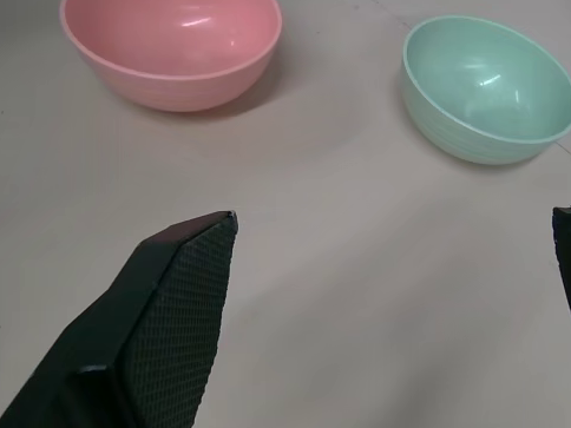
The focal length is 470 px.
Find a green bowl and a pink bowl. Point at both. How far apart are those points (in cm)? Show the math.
Green bowl: at (486, 93), depth ≈ 38.2 cm
Pink bowl: at (179, 31), depth ≈ 35.0 cm
Difference in the image plane ≈ 24.4 cm
Depth difference = 38.2 − 35.0 = 3.2 cm
Distance = √(difference in the image plane² + depth difference²) = √(24.4² + 3.2²) = 24.6 cm
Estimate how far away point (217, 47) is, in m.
0.351
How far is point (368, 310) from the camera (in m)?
0.265
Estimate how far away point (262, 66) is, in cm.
30.3
